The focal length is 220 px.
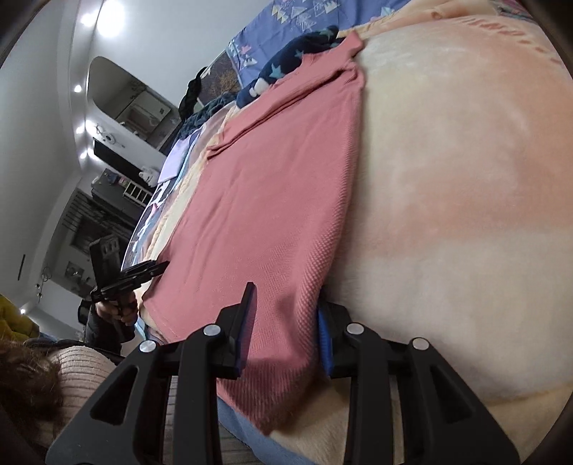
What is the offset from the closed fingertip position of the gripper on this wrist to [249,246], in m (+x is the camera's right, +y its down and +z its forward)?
(-0.030, -0.025, 0.053)

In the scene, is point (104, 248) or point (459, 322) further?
point (104, 248)

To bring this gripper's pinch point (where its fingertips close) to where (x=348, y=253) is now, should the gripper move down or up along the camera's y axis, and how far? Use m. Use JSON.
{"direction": "up", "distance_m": 0.025}

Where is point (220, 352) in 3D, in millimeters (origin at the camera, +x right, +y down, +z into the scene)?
(-23, 44, 70)

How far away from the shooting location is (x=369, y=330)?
0.242 feet

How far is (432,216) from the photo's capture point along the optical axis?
0.084 m

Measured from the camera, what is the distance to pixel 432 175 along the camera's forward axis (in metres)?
0.092

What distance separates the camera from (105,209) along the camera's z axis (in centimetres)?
383.7

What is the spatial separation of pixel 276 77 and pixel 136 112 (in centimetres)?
414.4

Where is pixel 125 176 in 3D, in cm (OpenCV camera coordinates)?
(-321.4, -113.9, 351.0)

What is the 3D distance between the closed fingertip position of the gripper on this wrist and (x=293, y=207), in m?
0.065

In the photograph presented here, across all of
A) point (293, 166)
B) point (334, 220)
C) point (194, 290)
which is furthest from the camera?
point (194, 290)

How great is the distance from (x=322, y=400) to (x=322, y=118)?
8.87 inches

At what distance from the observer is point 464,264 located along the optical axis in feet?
0.214

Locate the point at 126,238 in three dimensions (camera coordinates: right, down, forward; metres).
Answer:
(-3.739, 0.132, 4.257)

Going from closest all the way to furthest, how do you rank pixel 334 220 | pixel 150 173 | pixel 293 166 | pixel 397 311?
pixel 397 311
pixel 334 220
pixel 293 166
pixel 150 173

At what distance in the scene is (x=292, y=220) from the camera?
15.7 centimetres

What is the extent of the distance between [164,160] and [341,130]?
3470mm

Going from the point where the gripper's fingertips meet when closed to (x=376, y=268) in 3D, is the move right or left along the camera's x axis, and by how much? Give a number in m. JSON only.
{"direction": "right", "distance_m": 0.042}

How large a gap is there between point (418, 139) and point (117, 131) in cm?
384.3

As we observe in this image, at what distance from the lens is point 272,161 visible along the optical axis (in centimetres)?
23.2

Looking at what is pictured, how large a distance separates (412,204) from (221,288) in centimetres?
15.8

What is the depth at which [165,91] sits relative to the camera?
1.607 m

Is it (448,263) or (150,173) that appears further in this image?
(150,173)

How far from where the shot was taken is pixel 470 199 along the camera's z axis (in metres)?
0.072

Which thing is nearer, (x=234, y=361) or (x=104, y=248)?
(x=234, y=361)

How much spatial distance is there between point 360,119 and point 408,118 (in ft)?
0.143
